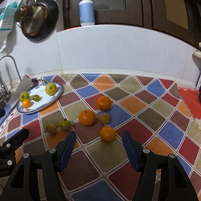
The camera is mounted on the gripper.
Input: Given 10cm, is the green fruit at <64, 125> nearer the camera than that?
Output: No.
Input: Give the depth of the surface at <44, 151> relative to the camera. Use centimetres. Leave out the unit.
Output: 16.6
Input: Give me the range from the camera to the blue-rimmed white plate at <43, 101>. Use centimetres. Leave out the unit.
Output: 31.6
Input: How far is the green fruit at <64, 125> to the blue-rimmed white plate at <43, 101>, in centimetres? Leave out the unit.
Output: 18.1
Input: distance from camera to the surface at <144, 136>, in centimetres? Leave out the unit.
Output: 19.5
